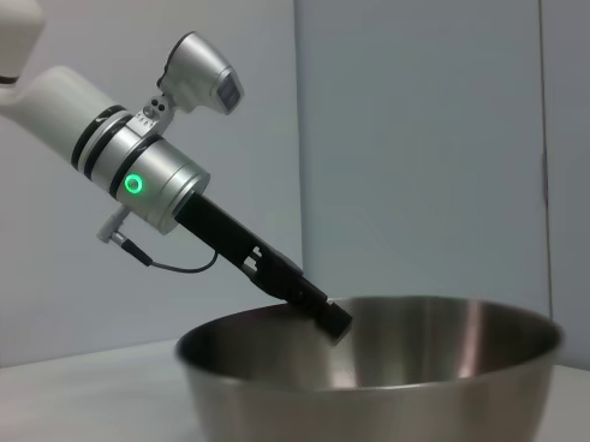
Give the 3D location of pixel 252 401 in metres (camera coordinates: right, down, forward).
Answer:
(-0.019, 0.083, 0.334)

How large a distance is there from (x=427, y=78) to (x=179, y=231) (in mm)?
352

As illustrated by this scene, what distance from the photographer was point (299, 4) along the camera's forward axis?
3.315 ft

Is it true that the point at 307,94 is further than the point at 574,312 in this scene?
Yes

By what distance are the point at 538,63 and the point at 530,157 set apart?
0.295ft

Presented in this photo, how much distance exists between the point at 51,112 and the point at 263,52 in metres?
0.530

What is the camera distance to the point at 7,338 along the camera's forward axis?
0.795 meters

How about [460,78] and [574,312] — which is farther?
[460,78]

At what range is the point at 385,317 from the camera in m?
0.506

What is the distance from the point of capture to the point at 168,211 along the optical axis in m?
0.493

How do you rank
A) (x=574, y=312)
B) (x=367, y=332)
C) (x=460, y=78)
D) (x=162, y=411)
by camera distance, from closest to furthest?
(x=367, y=332) → (x=162, y=411) → (x=574, y=312) → (x=460, y=78)

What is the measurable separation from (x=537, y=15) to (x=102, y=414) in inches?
20.94

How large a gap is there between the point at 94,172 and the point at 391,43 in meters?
0.479

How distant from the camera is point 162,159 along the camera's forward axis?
0.495 m

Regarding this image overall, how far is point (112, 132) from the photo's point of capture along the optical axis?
1.608ft

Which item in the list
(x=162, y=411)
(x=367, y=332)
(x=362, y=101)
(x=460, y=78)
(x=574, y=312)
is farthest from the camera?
(x=362, y=101)

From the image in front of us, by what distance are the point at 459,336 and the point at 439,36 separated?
43.4 cm

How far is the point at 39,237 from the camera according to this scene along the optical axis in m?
0.814

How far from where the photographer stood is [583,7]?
656 millimetres

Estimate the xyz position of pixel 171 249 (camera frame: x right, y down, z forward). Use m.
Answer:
(-0.154, 0.035, 0.906)

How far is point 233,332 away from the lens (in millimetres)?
476

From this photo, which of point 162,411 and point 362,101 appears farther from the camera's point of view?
point 362,101

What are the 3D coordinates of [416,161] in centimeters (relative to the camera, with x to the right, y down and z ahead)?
(14.1, -6.9, 84.6)
